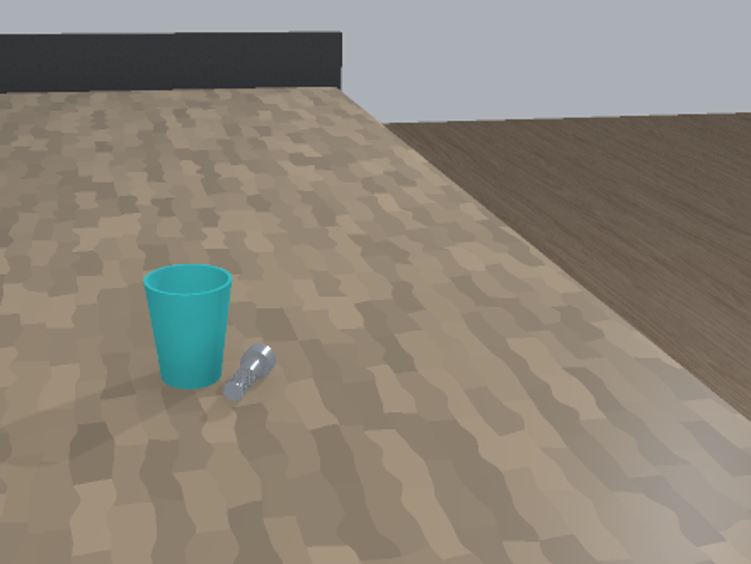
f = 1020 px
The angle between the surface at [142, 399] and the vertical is 90°.
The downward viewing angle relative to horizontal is 21°.
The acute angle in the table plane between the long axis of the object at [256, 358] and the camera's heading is 13°.
